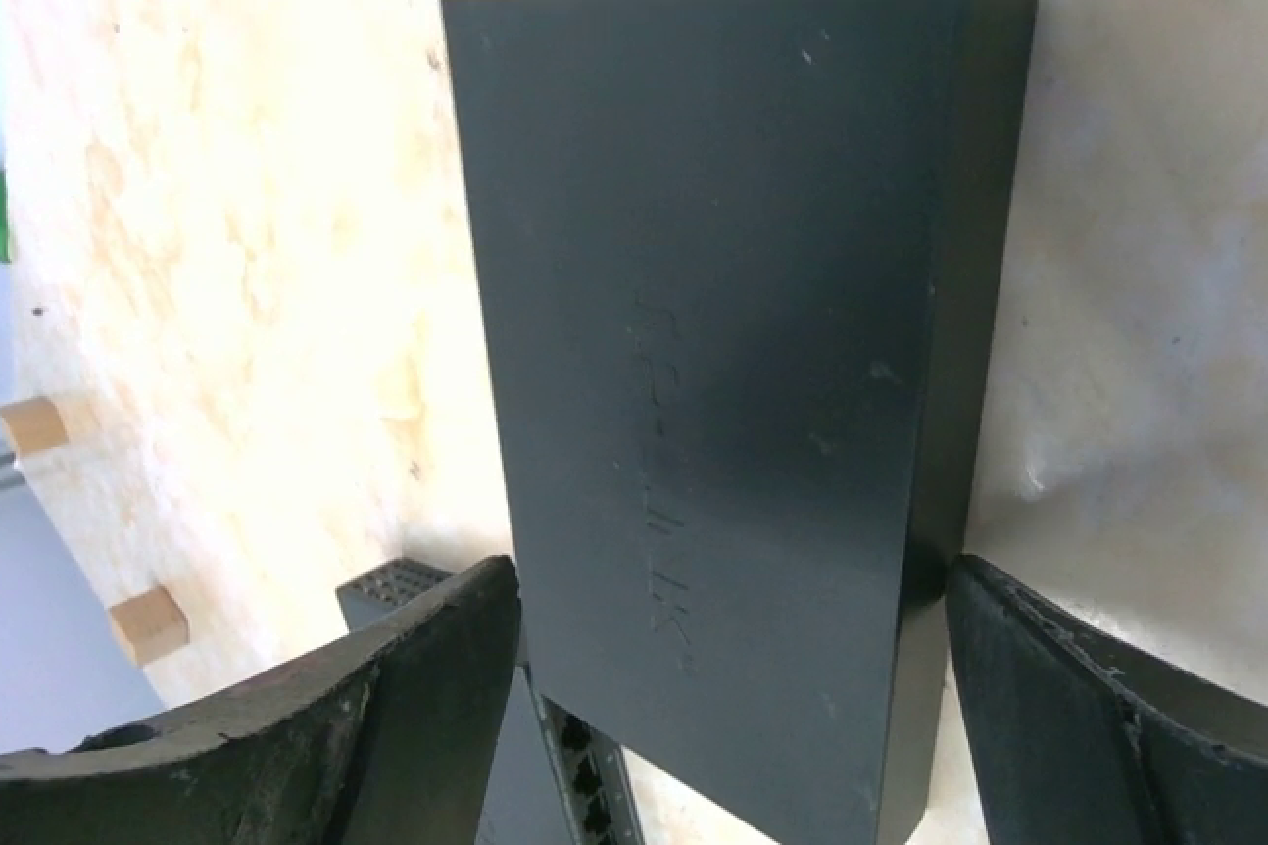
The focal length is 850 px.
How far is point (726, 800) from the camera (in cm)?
18.3
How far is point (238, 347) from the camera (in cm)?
31.7
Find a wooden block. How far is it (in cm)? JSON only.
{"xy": [146, 620], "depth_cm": 50.0}
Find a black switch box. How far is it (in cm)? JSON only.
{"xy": [739, 146], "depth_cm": 12.2}
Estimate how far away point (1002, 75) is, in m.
0.11
